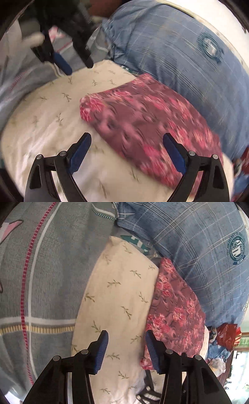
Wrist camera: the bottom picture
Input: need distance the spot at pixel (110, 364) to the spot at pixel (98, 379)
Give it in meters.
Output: Going straight from the spot at pixel (110, 364) to the spot at pixel (98, 379) covers 0.041 meters.
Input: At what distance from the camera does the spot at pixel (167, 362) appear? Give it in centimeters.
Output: From where the picture was taken, the spot at pixel (167, 362) is about 6.4 centimeters away.
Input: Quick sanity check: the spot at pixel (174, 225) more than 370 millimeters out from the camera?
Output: nope
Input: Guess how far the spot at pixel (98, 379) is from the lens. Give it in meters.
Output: Relative to the camera, the spot at pixel (98, 379) sits at a depth of 0.145 meters.
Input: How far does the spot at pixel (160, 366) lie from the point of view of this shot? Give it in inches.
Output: The spot at pixel (160, 366) has a depth from the camera of 2.5 inches.
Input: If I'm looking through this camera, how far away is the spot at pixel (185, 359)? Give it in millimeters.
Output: The range from the camera to the spot at pixel (185, 359) is 63 millimeters.
